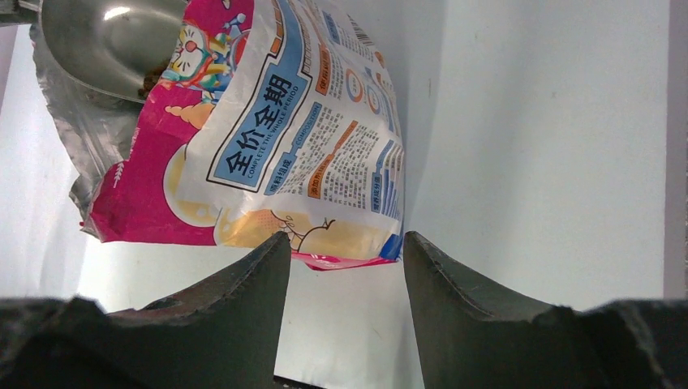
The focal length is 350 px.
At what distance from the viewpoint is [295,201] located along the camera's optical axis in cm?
25.4

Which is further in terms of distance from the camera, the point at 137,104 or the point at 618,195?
the point at 618,195

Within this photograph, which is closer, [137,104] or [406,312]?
[137,104]

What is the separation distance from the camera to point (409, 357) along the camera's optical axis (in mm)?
407

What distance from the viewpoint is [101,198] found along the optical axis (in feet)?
0.525

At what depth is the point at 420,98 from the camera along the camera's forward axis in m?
0.444

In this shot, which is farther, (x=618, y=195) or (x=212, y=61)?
(x=618, y=195)

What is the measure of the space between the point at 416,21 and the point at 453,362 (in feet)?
1.547

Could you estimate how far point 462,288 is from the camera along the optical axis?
0.273 feet

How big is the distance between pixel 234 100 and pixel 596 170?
1.255 ft

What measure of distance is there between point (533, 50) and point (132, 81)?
1.374ft

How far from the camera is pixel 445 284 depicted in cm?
8.6

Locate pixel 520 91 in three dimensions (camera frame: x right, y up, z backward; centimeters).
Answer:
(20.4, 12.2, -40.9)

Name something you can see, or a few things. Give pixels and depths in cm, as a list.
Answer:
- metal scoop (97, 44): 24.4 cm

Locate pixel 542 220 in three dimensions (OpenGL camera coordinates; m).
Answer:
(0.216, -0.028, -0.384)

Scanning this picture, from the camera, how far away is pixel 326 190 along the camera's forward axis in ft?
0.893

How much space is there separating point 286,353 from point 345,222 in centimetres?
26.6

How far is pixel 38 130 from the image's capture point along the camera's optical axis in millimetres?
658
